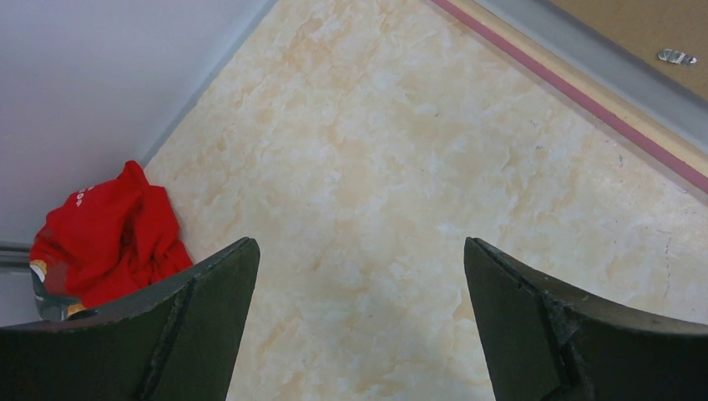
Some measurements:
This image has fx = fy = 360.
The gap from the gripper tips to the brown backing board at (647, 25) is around 15.0 inches.
